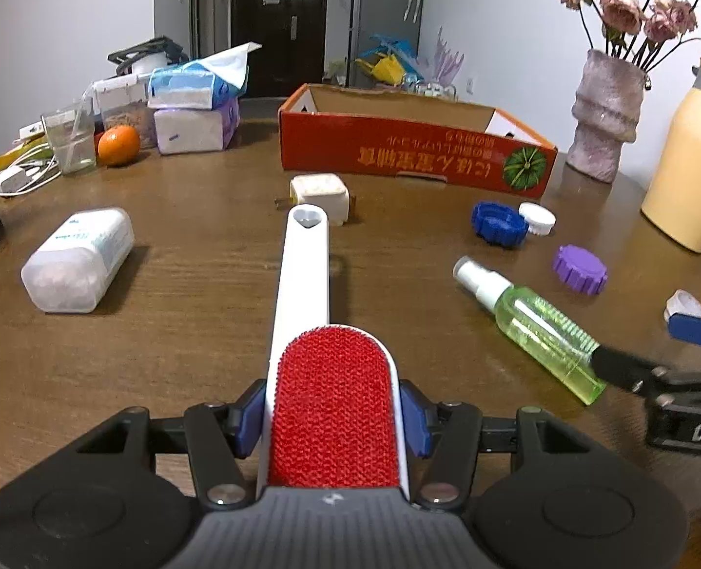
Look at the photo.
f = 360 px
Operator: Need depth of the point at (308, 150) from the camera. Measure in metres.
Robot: 0.384 meters.
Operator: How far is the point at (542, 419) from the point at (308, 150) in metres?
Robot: 0.364 meters.
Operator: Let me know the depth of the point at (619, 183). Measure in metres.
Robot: 0.572 meters.
